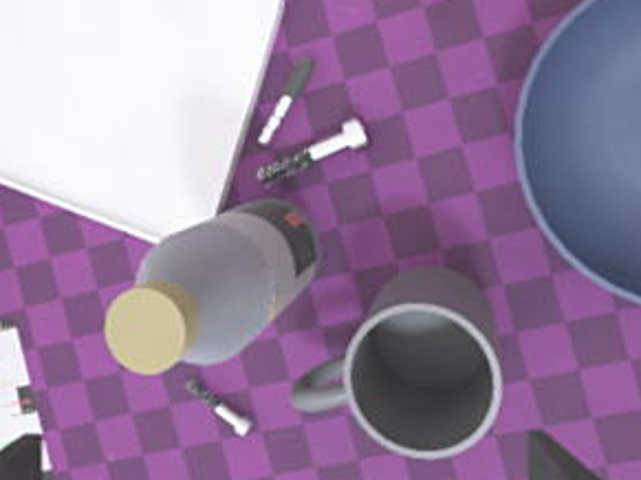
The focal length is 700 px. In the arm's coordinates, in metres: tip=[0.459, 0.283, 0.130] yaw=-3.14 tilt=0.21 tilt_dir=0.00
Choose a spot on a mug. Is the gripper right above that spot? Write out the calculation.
Mug: at (417, 366)
Where the gripper would land: (398, 257)
Offset right in the image ≈ 0.011 m
Offset up in the image ≈ -0.057 m
Image right, in the arm's axes = (cos(yaw), sin(yaw)) = (cos(-3.14), sin(-3.14)) = (-1.000, -0.002)
Image up, in the arm's axes = (-sin(yaw), cos(yaw)) = (0.002, -1.000)
Move = offset right × image right + offset up × image up = 0.011 × (-1.000, -0.002) + (-0.057) × (0.002, -1.000) = (-0.011, 0.057) m
Target = tip + move = (0.459, 0.283) + (-0.011, 0.057) = (0.448, 0.340) m
Length of the move = √((-0.011)² + 0.057²) = 0.058 m
Lined up (within 0.02 m)? 0.058 ≥ 0.02, so no
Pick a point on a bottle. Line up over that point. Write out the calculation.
Bottle: at (214, 287)
Where the gripper would land: (398, 257)
Offset right in the image ≈ -0.054 m
Offset up in the image ≈ 0.012 m, after correcting for the viewing angle (in raw pixels, the point is below the landing spot)
Image right, in the arm's axes = (cos(yaw), sin(yaw)) = (cos(-3.14), sin(-3.14)) = (-1.000, -0.002)
Image up, in the arm's axes = (-sin(yaw), cos(yaw)) = (0.002, -1.000)
Move = offset right × image right + offset up × image up = -0.054 × (-1.000, -0.002) + 0.012 × (0.002, -1.000) = (0.054, -0.012) m
Target = tip + move = (0.459, 0.283) + (0.054, -0.012) = (0.513, 0.271) m
Length of the move = √(0.054² + (-0.012)²) = 0.055 m
Lined up to begin with (within 0.02 m)? 0.055 ≥ 0.02, so no
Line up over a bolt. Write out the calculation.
Bolt: at (320, 150)
Where the gripper would land: (398, 257)
Offset right in the image ≈ -0.039 m
Offset up in the image ≈ 0.058 m
Image right, in the arm's axes = (cos(yaw), sin(yaw)) = (cos(-3.14), sin(-3.14)) = (-1.000, -0.002)
Image up, in the arm's axes = (-sin(yaw), cos(yaw)) = (0.002, -1.000)
Move = offset right × image right + offset up × image up = -0.039 × (-1.000, -0.002) + 0.058 × (0.002, -1.000) = (0.039, -0.058) m
Target = tip + move = (0.459, 0.283) + (0.039, -0.058) = (0.498, 0.225) m
Length of the move = √(0.039² + (-0.058)²) = 0.070 m
Lined up to begin with (within 0.02 m)? 0.070 ≥ 0.02, so no
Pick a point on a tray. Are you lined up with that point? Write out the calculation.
Tray: at (106, 64)
Where the gripper would land: (398, 257)
Offset right in the image ≈ -0.167 m
Offset up in the image ≈ 0.106 m
Image right, in the arm's axes = (cos(yaw), sin(yaw)) = (cos(-3.14), sin(-3.14)) = (-1.000, -0.002)
Image up, in the arm's axes = (-sin(yaw), cos(yaw)) = (0.002, -1.000)
Move = offset right × image right + offset up × image up = -0.167 × (-1.000, -0.002) + 0.106 × (0.002, -1.000) = (0.167, -0.106) m
Target = tip + move = (0.459, 0.283) + (0.167, -0.106) = (0.626, 0.177) m
Length of the move = √(0.167² + (-0.106)²) = 0.198 m
Lined up (within 0.02 m)? 0.198 ≥ 0.02, so no
